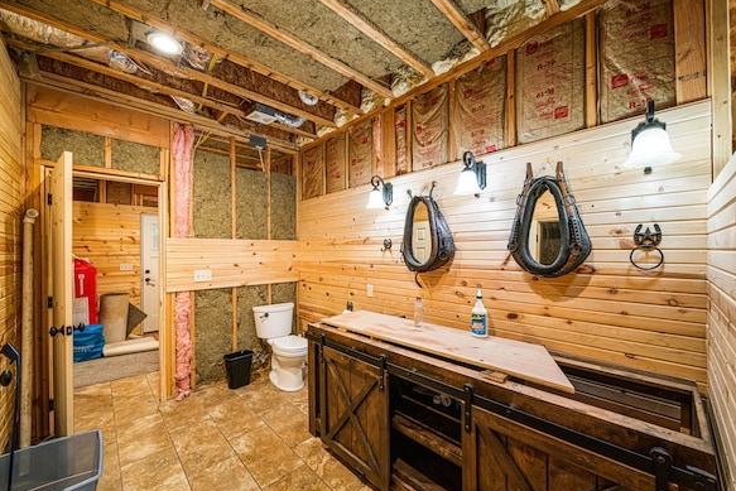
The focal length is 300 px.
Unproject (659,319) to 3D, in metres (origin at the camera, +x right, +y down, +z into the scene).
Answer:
(1.42, 0.37, 1.50)

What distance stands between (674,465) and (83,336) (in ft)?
18.8

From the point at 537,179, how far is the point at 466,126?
2.33 ft

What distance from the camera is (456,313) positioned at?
89.5 inches

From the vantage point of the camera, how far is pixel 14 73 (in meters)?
2.13

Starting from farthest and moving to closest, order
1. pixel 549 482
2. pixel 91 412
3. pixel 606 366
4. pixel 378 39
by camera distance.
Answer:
1. pixel 91 412
2. pixel 378 39
3. pixel 606 366
4. pixel 549 482

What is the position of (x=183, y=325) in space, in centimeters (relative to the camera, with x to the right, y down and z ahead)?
(-190, 82, 302)

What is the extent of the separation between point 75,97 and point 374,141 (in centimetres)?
258

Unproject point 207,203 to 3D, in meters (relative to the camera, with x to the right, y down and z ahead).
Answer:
(-1.74, -0.45, 3.22)

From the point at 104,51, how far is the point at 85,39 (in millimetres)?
128

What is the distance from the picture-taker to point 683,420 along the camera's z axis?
1423 millimetres

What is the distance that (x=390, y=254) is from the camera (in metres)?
2.75

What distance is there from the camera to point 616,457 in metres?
1.08

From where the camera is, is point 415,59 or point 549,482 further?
point 415,59

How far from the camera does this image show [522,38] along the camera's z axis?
1.96m

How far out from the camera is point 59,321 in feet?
6.70

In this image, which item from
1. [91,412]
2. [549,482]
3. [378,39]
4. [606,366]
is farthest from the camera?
[91,412]

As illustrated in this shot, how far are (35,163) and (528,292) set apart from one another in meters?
3.78

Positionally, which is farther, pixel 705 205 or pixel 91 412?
pixel 91 412

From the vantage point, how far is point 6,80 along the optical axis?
194cm

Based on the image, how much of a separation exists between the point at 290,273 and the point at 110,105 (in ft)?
7.85

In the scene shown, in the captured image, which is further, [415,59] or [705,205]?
[415,59]

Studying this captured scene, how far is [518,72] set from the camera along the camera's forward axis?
6.57ft
